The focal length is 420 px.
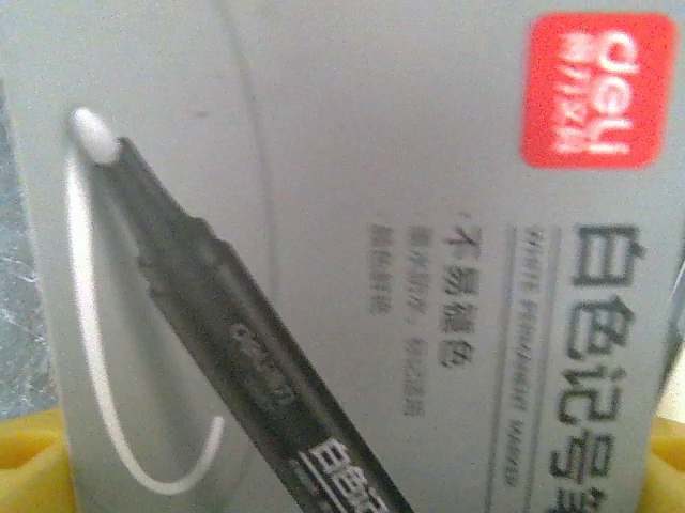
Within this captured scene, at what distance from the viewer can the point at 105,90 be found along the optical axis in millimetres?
49

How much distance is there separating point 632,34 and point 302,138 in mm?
37

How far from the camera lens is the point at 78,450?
64mm

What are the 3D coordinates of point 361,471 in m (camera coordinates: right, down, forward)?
(0.002, 0.031, 0.058)

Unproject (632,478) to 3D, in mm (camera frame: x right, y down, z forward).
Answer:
(41, 33, 60)

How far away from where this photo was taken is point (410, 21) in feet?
0.145

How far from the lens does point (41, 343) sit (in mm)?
99

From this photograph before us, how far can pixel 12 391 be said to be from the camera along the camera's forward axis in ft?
0.336

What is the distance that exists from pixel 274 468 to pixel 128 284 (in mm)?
33

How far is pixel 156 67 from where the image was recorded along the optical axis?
0.047 m

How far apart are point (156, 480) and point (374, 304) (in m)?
0.044

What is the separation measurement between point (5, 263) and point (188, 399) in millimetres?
69

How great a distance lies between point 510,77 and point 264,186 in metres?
0.030

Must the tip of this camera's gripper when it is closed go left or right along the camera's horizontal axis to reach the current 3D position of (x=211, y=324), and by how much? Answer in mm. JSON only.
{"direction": "left", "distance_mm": 18}

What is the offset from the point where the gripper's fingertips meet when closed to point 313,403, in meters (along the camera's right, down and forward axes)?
(-0.005, -0.015, -0.038)

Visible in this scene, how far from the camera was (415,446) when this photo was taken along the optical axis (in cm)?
5.6

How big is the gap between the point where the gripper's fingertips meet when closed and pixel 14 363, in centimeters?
8.2

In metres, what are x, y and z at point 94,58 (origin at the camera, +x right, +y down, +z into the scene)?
(-0.029, -0.023, 0.048)

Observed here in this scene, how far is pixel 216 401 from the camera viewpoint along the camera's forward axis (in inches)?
2.30

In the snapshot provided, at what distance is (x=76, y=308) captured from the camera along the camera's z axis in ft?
0.184

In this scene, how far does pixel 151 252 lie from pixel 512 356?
4.7 centimetres

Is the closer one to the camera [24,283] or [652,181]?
[652,181]

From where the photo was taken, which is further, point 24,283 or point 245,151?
point 24,283

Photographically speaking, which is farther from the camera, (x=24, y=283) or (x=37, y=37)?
(x=24, y=283)
